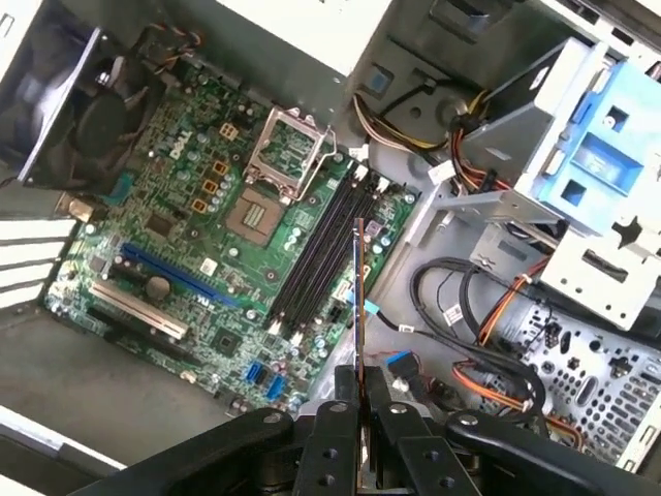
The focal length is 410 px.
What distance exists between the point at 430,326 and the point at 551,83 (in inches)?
8.69

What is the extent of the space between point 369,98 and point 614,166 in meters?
0.207

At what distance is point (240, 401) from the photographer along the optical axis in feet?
1.183

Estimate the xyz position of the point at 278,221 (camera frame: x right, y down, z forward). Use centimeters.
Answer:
(-4.6, -2.7, 35.2)

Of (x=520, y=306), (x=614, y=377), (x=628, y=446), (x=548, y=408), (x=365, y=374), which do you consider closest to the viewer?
(x=365, y=374)

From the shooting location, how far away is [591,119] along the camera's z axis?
0.678ft

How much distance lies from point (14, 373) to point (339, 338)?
0.238 metres

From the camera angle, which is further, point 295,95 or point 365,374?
point 295,95

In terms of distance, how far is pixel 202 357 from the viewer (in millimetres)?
362

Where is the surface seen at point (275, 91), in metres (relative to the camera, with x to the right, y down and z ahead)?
(-0.044, -0.126, 0.318)

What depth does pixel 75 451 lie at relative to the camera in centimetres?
21.0

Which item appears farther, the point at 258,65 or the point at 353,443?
the point at 258,65

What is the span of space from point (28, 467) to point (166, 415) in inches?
4.43

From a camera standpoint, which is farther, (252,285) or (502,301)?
(252,285)

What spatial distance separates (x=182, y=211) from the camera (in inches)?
13.75

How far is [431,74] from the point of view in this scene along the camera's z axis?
36.0cm

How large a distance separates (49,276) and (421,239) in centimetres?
32.9

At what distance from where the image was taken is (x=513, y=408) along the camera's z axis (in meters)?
0.316

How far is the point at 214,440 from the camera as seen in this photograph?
9.6 cm

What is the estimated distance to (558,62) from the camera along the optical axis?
214 mm

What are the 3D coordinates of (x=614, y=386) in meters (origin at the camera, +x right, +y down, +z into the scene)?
(0.185, 0.088, 0.264)

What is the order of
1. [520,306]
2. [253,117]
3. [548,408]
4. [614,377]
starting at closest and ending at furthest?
[614,377]
[548,408]
[253,117]
[520,306]

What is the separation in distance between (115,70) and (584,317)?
1.161ft
